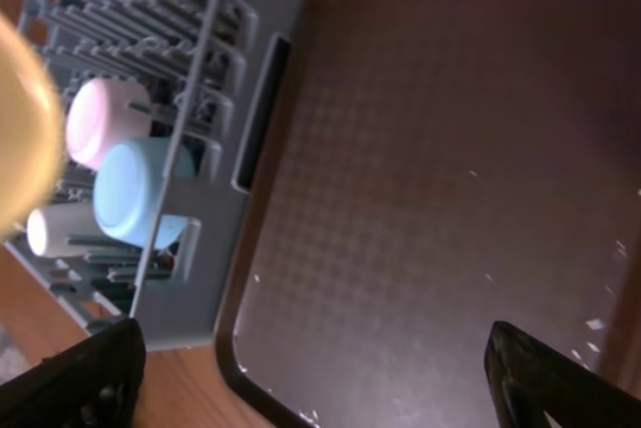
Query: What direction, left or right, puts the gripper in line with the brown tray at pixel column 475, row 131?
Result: Right.
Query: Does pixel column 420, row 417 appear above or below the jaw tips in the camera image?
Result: Below.
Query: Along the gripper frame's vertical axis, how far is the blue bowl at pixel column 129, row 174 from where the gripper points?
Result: 4.3 cm down.
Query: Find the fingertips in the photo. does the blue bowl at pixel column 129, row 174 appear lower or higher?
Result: Higher.
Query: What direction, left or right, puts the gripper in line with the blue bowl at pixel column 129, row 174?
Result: Left.
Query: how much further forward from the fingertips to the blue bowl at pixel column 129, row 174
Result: 26.1 cm.
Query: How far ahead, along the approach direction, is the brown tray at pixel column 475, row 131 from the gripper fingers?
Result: 19.6 cm.
